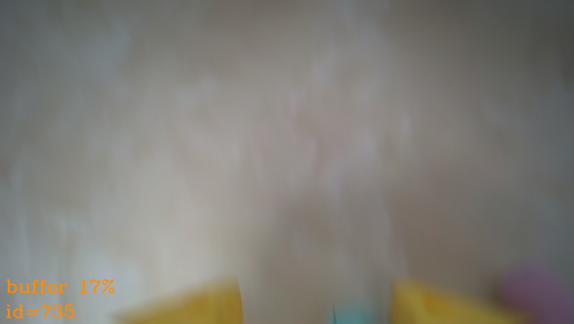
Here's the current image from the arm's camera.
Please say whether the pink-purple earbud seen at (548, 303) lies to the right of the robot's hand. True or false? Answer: True
